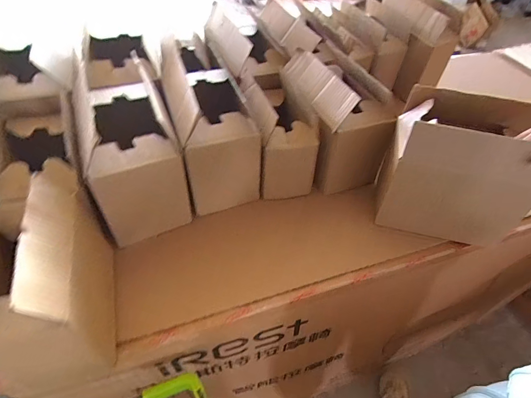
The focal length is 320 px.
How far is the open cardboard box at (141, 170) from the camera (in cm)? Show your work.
Opposite edges: (77, 54), (139, 241)
True span ≈ 33.9 cm
Apparent span = √((139 - 77)² + (241 - 54)²) = 197 px
Depth = focal length × true span / apparent span = 320 × 33.9 / 197 = 55.1 cm
